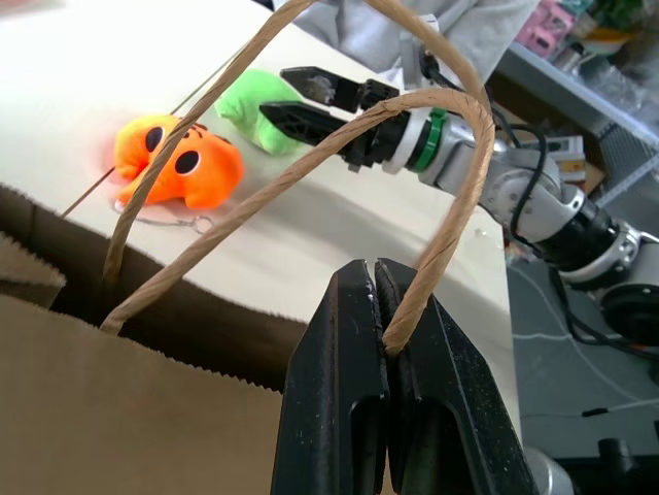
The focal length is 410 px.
### Between the surface at x=324, y=218 and the surface at x=143, y=375, how far is it?
About 0.300 meters

### Looking at this photo, what's the depth of the surface at x=324, y=218?
About 0.392 meters

### Give the depth of the surface at x=259, y=73 relative to the camera.
About 0.380 meters

### Camera distance of the surface at x=143, y=375?
About 0.102 meters

### Depth estimate for the surface at x=70, y=201, please.
About 0.289 meters

### Depth reading at the surface at x=627, y=248?
About 0.324 meters

### Find the depth of the surface at x=188, y=146.
About 0.304 meters

